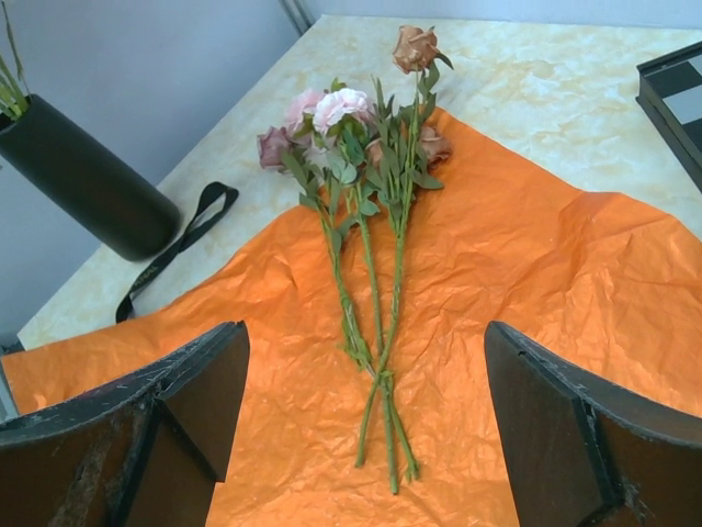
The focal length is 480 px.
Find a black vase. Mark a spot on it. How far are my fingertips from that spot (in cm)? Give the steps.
Where the fingertips would meet: pixel (362, 332), depth ≈ 14.9 cm
Black vase: pixel (54, 153), depth ≈ 50.5 cm
Ahead = object depth − fingertip depth = 50.5 − 14.9 = 35.6 cm
Right of the fingertips ≈ -34.2 cm
Down from the fingertips ≈ -14.3 cm
Distance = √(ahead² + right² + down²) = √(35.6² + (-34.2)² + (-14.3)²) = 51.4 cm
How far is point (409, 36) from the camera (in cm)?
51.5
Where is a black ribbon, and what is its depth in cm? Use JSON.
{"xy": [215, 191], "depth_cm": 62.8}
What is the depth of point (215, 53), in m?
0.782
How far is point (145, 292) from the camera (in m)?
0.592
